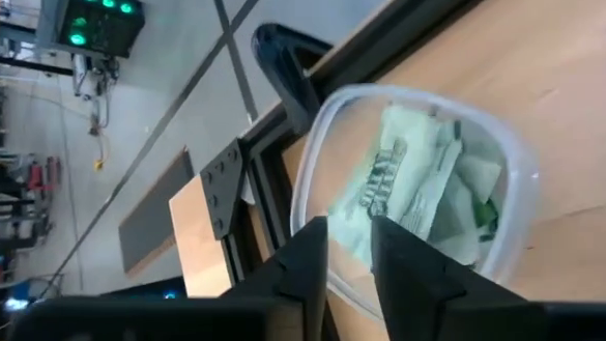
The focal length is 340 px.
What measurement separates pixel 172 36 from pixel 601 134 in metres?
2.444

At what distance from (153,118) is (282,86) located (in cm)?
244.5

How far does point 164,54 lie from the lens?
7.499ft

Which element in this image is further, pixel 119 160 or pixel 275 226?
pixel 119 160

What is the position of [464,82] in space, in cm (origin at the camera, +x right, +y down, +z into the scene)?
(7.7, -4.2, 15.6)

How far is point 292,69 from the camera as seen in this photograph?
0.659 ft

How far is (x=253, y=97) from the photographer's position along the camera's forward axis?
1585mm

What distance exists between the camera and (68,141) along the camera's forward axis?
3.886 metres

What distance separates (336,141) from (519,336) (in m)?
0.177

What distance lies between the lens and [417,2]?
0.155 meters

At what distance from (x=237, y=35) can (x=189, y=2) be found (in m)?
0.619

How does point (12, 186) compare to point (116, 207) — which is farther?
point (12, 186)

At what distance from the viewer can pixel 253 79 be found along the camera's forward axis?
1.588 metres

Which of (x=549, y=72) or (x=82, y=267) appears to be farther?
(x=82, y=267)

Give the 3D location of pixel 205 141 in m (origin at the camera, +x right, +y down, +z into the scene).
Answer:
(-0.539, -0.161, 1.879)

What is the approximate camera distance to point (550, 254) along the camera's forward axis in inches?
5.15

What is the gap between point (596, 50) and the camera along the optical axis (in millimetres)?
122
